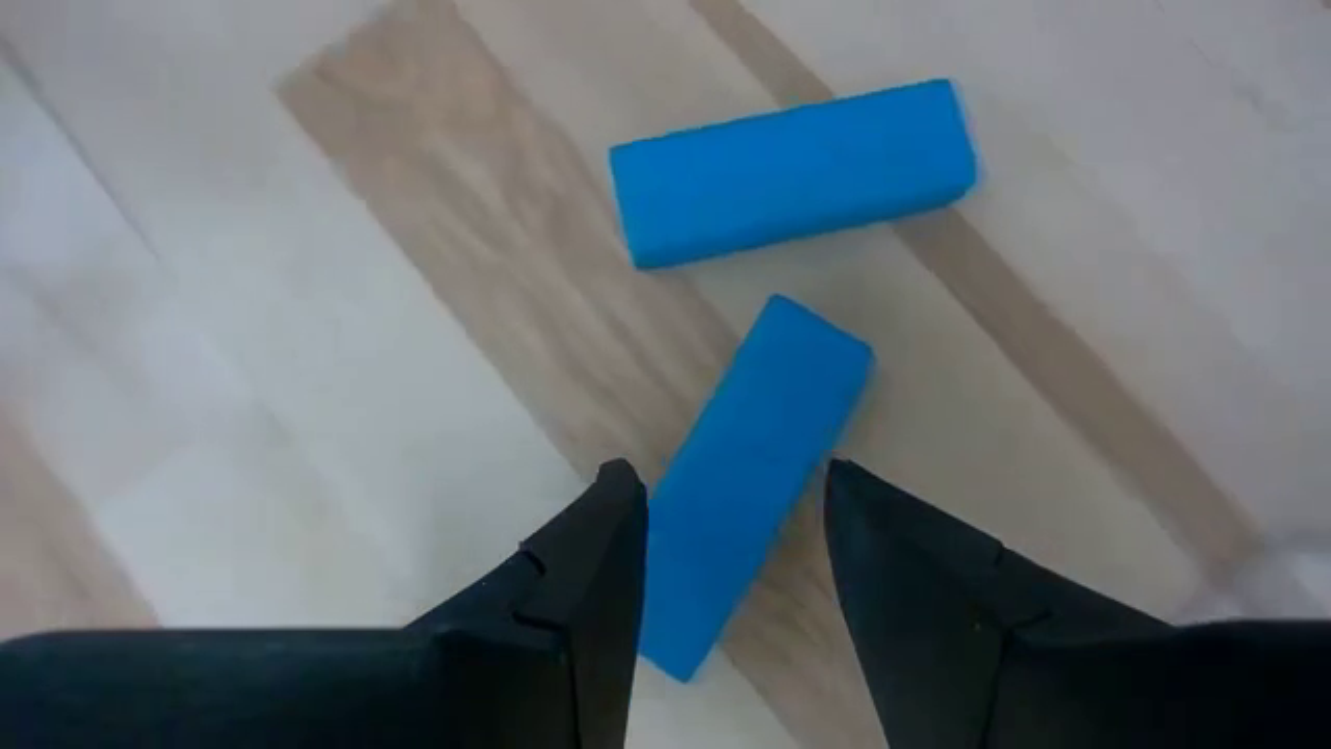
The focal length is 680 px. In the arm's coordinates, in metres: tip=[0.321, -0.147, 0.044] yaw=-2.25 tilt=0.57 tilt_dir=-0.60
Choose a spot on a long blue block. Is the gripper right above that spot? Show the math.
Long blue block: pixel (778, 408)
Spot straight below the gripper: (730, 504)
Gap right in the image ≈ 0.010 m
Gap up in the image ≈ 0.018 m
Image right, in the arm's axes = (cos(yaw), sin(yaw)) = (cos(-2.25), sin(-2.25)) = (-0.628, -0.778)
Image up, in the arm's axes = (-sin(yaw), cos(yaw)) = (0.778, -0.628)
Move = gap right × image right + gap up × image up = 0.010 × (-0.628, -0.778) + 0.018 × (0.778, -0.628) = (0.008, -0.019) m
Target = tip + move = (0.321, -0.147) + (0.008, -0.019) = (0.329, -0.166) m
Length of the move = √(0.008² + (-0.019)²) = 0.021 m
Lined up (within 0.02 m)? 0.021 ≥ 0.02, so no
